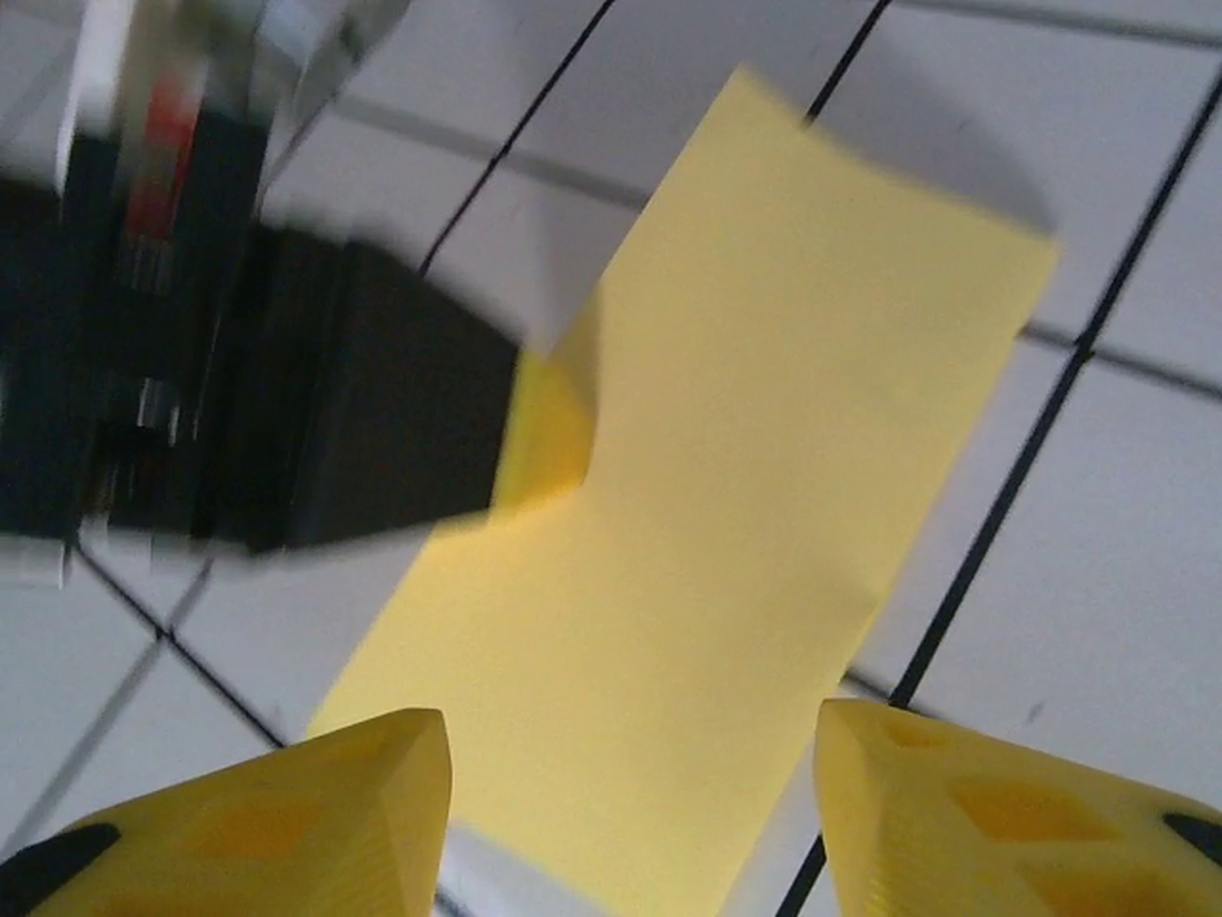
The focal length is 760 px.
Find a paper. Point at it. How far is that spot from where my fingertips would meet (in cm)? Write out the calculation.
Where the fingertips would meet: pixel (627, 745), depth ≈ 9.3 cm
Paper: pixel (631, 648), depth ≈ 19.6 cm
Forward = object depth − fingertip depth = 19.6 − 9.3 = 10.3 cm
Right of the fingertips ≈ 0.3 cm
Down from the fingertips ≈ 1.3 cm
Straight-line distance = √(forward² + right² + down²) = √(10.3² + 0.3² + 1.3²) = 10.4 cm
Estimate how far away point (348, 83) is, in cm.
31.8
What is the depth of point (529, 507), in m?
0.218
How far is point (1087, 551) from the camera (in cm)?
17.1
